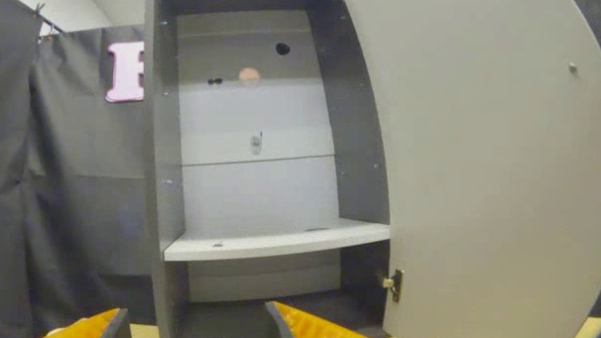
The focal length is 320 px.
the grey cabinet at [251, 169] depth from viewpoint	209 millimetres
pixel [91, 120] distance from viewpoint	283 millimetres
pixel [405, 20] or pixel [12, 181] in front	pixel [405, 20]
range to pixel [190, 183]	198 millimetres
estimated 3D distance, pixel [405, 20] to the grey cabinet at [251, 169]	141 millimetres
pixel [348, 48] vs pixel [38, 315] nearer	pixel [348, 48]
